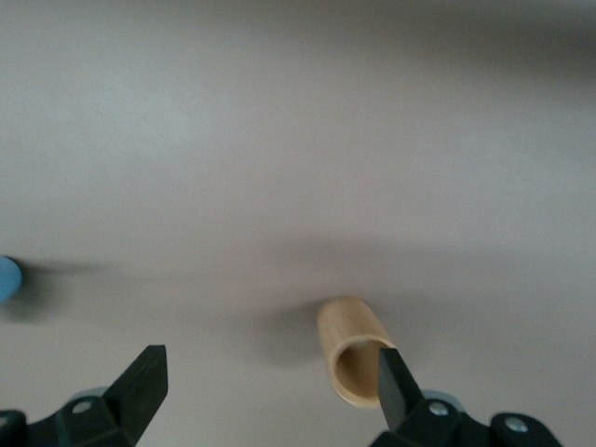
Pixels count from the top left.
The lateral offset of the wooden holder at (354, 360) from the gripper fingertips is 8.3 cm to the right.
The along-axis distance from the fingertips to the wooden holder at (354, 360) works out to 28.2 cm.
